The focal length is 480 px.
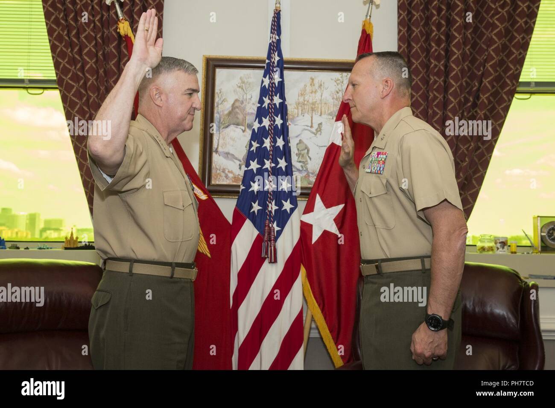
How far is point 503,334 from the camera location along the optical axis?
2438 mm

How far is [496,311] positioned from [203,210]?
5.86ft

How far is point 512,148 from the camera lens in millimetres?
3842

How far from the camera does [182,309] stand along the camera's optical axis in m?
2.01

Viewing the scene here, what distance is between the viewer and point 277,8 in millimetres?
3354

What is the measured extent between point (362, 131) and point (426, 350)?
5.74 feet

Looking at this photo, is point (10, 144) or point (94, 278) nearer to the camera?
point (94, 278)

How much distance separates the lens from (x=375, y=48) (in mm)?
3566

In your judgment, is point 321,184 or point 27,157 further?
point 27,157

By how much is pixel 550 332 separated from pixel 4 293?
3238 millimetres

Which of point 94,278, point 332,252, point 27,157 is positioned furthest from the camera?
point 27,157

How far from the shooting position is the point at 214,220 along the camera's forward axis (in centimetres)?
314

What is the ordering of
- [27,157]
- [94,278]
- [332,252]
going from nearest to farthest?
[94,278] < [332,252] < [27,157]

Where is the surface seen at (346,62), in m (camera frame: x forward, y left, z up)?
(3.51, -0.50, 1.03)

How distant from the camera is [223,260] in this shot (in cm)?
313

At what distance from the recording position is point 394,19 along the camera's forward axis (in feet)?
11.8

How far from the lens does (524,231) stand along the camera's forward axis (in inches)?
147

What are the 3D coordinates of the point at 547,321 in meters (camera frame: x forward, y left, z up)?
(3.17, -1.77, -0.77)

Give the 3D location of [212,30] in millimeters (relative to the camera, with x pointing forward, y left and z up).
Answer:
(3523, 474, 1266)

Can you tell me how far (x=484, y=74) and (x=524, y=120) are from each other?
0.69 metres

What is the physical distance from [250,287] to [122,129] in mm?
1735

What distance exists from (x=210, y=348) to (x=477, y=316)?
1561 mm
